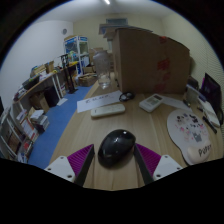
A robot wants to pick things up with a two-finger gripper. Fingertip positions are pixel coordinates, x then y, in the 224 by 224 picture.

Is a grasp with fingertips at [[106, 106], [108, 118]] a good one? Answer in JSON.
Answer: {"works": true}

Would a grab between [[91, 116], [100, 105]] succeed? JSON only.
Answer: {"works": false, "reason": "finger_hits_object"}

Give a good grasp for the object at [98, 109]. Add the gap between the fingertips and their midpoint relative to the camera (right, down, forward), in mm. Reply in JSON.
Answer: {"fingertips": [[106, 105], [112, 119]], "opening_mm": 84, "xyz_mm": [-10, -1, 314]}

